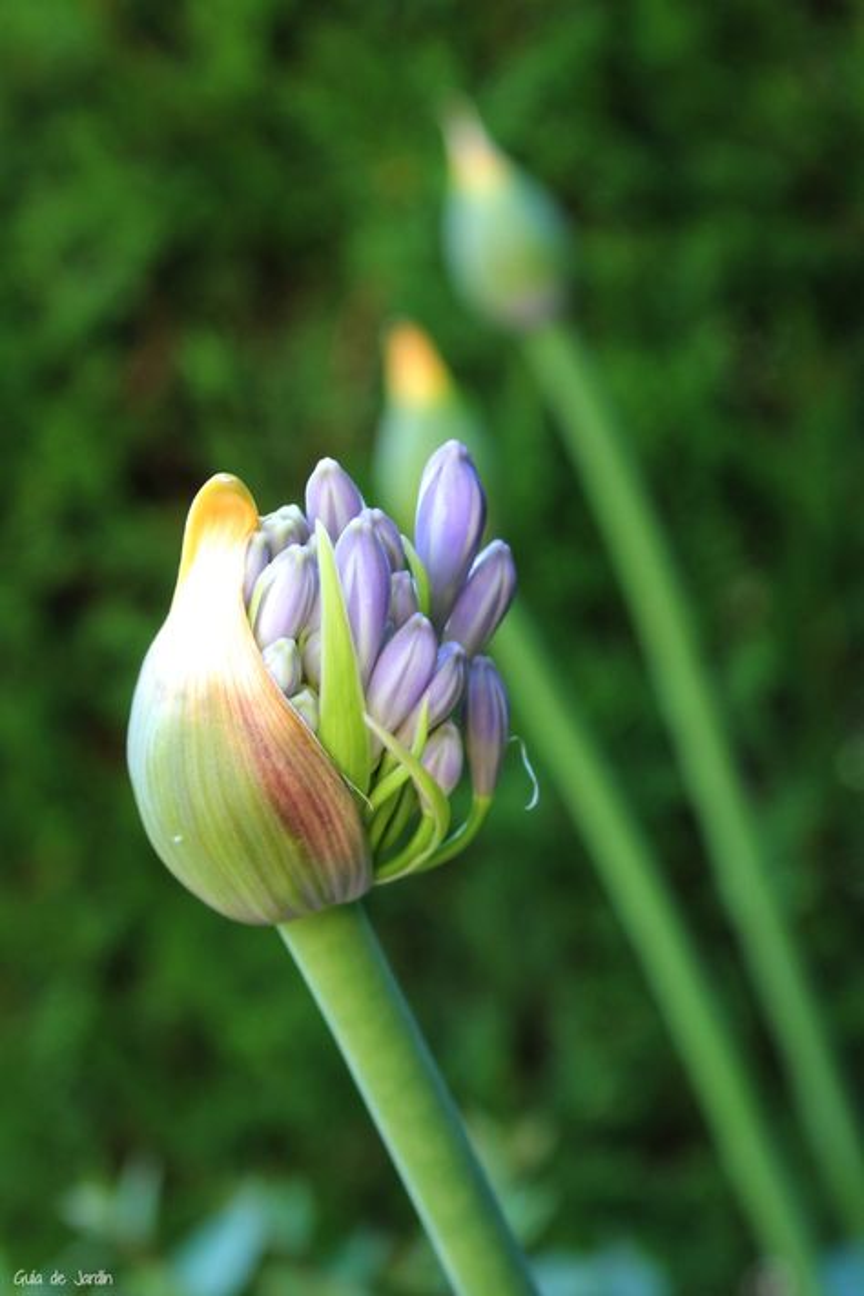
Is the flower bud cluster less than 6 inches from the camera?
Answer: nope
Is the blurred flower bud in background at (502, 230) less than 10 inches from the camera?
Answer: nope
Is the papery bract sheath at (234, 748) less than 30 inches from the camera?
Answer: yep
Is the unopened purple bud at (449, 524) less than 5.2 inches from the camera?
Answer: nope
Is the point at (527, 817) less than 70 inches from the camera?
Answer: yep
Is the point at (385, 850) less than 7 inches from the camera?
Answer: nope
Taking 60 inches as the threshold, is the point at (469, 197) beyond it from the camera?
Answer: nope
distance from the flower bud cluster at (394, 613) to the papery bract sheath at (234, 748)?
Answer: ~1.1 inches
